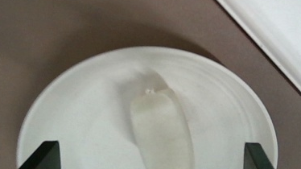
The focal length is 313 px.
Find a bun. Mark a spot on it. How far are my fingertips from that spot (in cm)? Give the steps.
Where the fingertips would meet: at (151, 160), depth: about 16.4 cm
Bun: at (163, 137), depth: about 22.3 cm
Forward = object depth - fingertip depth = 22.3 - 16.4 = 5.9 cm
Right of the fingertips: about 0.5 cm
Down from the fingertips: about 0.5 cm
Distance = sqrt(forward^2 + right^2 + down^2) = sqrt(5.9^2 + 0.5^2 + 0.5^2) = 5.9 cm
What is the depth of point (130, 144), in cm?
25.6
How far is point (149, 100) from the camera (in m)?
0.227
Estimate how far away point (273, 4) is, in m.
0.228
